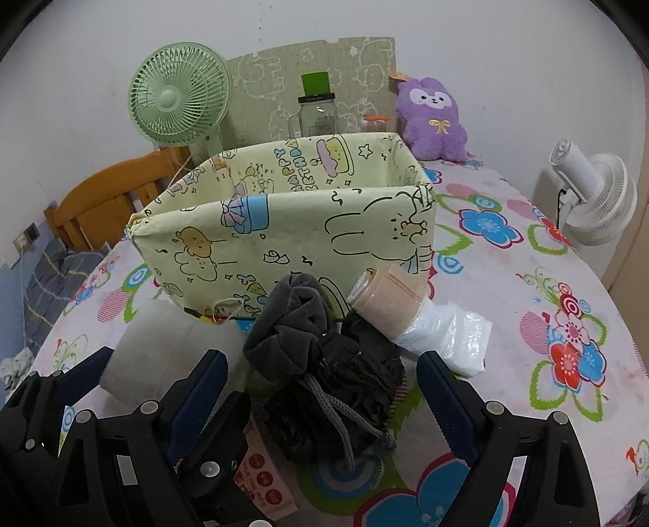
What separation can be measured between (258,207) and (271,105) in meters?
0.554

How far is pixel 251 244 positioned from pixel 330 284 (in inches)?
2.05

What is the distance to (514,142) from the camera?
0.509 metres

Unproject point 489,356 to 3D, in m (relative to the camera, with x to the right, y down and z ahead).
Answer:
(0.109, 0.058, 0.138)

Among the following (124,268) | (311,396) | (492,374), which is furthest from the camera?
(124,268)

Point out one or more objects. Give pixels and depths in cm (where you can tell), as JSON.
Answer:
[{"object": "white foam roll", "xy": [167, 348], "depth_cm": 11.6}, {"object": "green fan", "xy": [178, 98], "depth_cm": 32.9}, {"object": "white fan", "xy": [598, 195]}, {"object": "glass jar", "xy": [317, 115]}, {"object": "purple plush", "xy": [434, 115], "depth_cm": 41.6}, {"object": "pale yellow cartoon-print box", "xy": [282, 242], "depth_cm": 13.8}]

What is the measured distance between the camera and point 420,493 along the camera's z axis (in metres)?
0.084

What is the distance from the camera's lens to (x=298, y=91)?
1.688 ft

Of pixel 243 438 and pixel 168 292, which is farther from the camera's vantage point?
pixel 168 292

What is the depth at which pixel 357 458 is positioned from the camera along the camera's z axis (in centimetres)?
10.5

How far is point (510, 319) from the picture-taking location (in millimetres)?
156

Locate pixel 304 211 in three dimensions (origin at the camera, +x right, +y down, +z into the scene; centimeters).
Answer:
(-1.0, -2.5, 12.3)

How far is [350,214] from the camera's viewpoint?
0.121m

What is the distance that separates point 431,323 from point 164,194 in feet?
0.699

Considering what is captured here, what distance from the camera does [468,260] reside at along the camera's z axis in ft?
0.696

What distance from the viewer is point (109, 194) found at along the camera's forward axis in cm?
64.6

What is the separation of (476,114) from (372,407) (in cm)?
68.8

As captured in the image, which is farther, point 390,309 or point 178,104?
point 178,104
